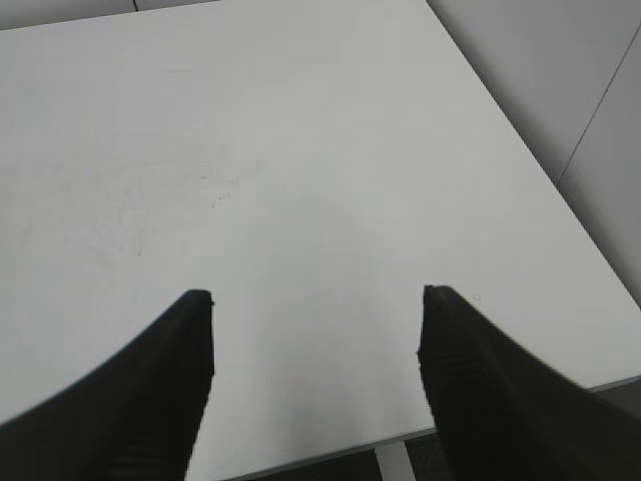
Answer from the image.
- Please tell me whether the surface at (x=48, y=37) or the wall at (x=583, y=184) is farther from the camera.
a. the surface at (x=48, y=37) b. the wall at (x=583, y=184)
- a.
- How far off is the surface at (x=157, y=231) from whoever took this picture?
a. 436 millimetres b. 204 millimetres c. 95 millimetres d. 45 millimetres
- a.
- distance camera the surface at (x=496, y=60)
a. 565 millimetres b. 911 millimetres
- a.
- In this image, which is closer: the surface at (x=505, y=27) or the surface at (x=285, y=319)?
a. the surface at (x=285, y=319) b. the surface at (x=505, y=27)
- a.
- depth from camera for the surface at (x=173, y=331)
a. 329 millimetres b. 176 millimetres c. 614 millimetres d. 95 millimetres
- d.
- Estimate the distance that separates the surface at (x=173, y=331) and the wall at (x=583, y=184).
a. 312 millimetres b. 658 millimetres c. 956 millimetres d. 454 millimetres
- d.
